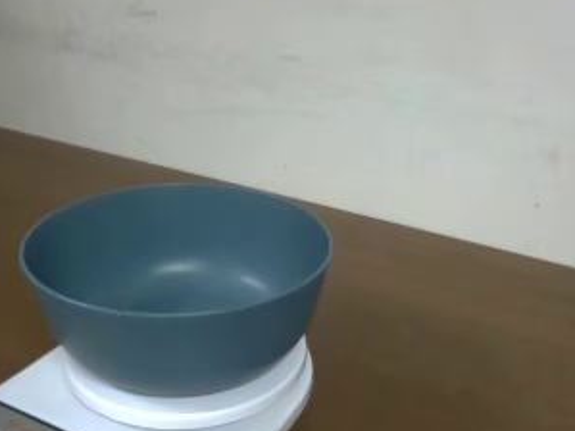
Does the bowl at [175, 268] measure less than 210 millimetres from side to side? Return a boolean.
True
